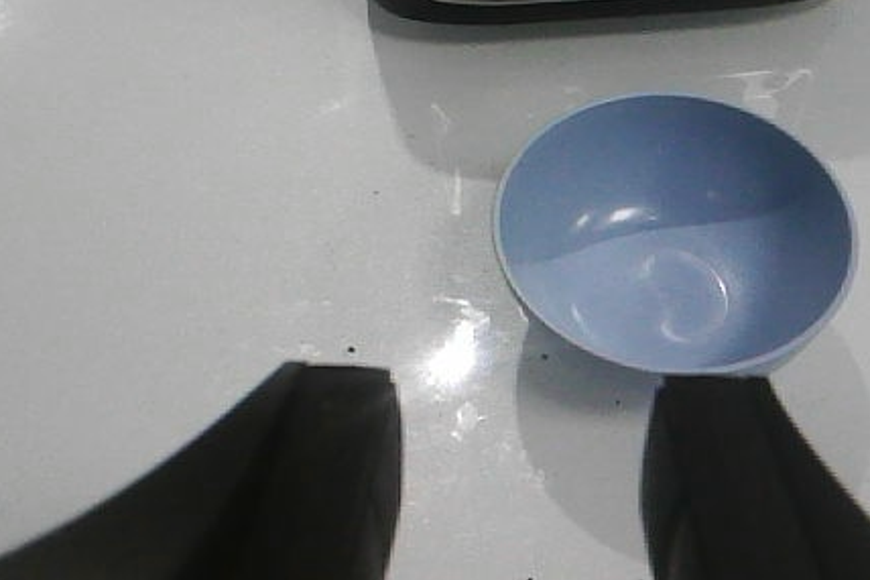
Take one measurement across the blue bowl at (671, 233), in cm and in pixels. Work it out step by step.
Physical size ≈ 13.3 cm
Opposite edges: (494, 235), (854, 235)
Apparent size = 854 - 494 = 360 px
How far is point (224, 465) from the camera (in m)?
0.092
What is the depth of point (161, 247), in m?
0.437
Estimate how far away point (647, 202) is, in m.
0.431
